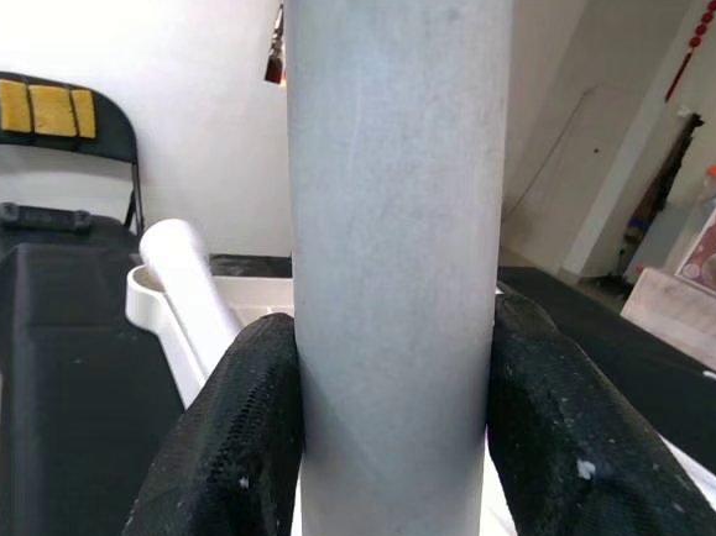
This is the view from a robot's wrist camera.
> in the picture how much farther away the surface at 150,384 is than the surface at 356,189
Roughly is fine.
Taking the surface at 356,189 as the reference, the surface at 150,384 is farther away by 23 cm.
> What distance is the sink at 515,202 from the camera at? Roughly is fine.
No sink in view, so I can't say.
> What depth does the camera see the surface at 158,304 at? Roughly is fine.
The surface at 158,304 sits 31 cm from the camera.
